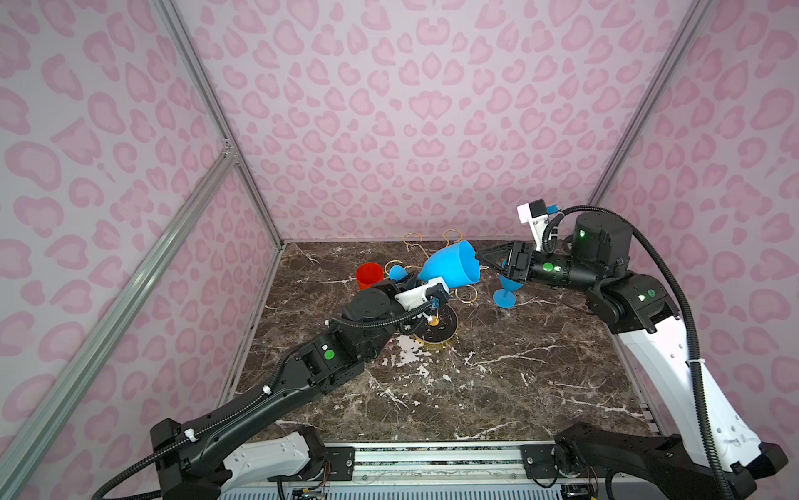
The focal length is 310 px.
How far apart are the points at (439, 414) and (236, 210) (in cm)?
87.4
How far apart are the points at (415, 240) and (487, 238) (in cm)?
29.4
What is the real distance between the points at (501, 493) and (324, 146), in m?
1.047
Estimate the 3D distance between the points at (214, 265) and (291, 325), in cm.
28.4
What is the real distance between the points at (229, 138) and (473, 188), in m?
0.784
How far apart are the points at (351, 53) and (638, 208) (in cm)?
93.5
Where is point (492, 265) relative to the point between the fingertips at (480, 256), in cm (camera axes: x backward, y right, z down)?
4.7, 1.1, 1.8
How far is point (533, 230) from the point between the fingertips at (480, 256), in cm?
10.7
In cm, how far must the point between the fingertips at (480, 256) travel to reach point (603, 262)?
20.7
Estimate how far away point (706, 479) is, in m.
0.375
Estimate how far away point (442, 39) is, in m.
0.774
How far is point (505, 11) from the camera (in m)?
0.739
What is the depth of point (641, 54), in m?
0.788
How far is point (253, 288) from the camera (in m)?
1.104
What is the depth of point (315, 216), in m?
1.177
